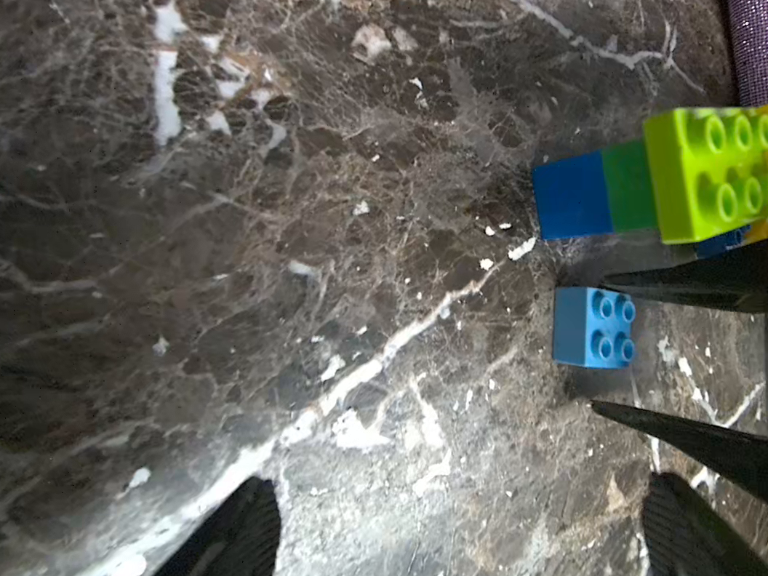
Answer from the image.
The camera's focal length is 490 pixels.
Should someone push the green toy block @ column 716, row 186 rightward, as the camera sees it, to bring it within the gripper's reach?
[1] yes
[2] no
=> 2
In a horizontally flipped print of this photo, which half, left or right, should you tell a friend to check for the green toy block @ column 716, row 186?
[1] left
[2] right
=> 1
